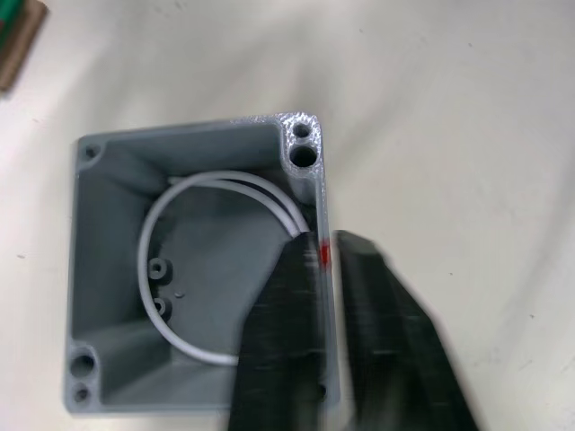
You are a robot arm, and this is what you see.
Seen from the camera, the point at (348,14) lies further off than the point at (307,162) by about four centimetres.
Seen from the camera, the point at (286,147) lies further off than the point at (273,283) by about two centimetres.
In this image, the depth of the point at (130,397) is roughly ten centimetres.
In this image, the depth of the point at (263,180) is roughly twelve centimetres.
